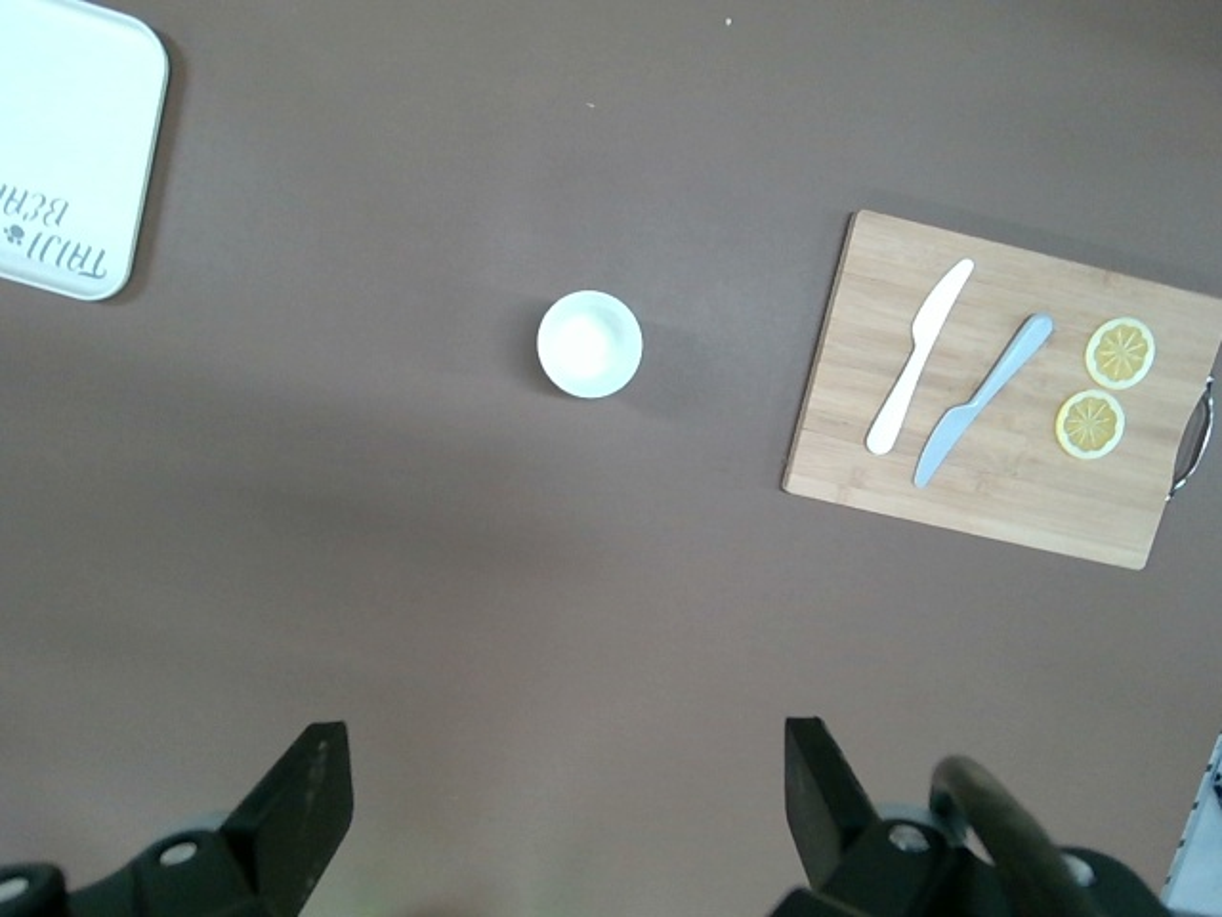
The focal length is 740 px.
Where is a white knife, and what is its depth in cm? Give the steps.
Location: (930, 316)
Opposite edges: (872, 452), (957, 264)
Size in pixels = √((957 − 872)² + (452 − 264)²) = 206 px
Real size ≈ 16.9 cm
Depth = focal length × real size ÷ size in pixels = 740 × 16.9 ÷ 206 = 60.7 cm
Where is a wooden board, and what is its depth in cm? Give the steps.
Location: (1007, 486)
Opposite edges: (820, 349), (1180, 439)
Size in pixels = √((1180 − 820)² + (439 − 349)²) = 371 px
Real size ≈ 32.7 cm
Depth = focal length × real size ÷ size in pixels = 740 × 32.7 ÷ 371 = 65.2 cm
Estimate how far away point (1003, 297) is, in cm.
61.0
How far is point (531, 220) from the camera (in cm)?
60.2
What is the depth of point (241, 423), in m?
0.615
